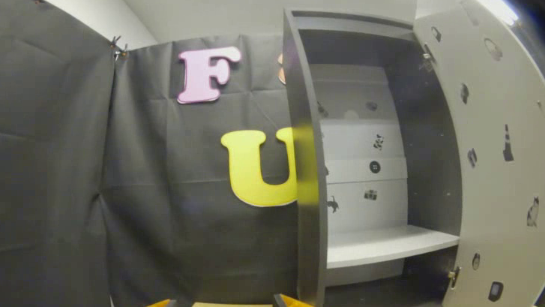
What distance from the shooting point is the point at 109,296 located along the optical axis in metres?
0.66

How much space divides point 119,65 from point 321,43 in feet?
3.37

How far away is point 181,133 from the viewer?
94.7 cm

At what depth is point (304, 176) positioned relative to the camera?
60.2 cm

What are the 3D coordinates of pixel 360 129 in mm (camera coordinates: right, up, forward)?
(308, 100, 798)

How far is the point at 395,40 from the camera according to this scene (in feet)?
1.90

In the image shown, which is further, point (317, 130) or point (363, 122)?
point (363, 122)

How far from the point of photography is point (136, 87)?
0.99m

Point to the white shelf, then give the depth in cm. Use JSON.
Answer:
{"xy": [384, 244], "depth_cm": 50.3}

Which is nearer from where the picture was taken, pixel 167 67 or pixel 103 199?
pixel 103 199

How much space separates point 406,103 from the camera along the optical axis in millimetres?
720

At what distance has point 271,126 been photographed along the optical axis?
990mm

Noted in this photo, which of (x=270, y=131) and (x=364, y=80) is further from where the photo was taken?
(x=270, y=131)

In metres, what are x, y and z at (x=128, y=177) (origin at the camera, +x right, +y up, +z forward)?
(-0.592, -0.102, 0.858)

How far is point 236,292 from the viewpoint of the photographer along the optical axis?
0.81 m

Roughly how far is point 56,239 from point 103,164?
449 mm

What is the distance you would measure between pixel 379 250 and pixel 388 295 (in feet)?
0.88

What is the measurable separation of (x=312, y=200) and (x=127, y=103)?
0.96 meters

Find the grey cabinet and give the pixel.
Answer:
[305, 155]
